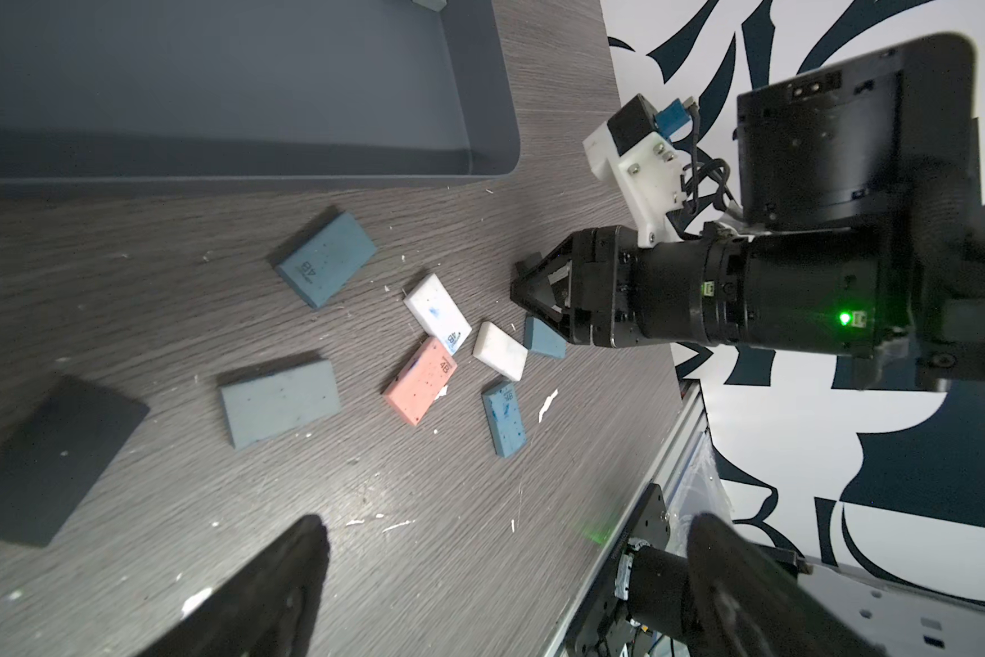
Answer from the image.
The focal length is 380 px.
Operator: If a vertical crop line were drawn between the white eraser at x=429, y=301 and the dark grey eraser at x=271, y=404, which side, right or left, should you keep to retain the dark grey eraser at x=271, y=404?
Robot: left
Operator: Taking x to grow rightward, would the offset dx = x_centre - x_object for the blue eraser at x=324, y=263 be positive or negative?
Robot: positive
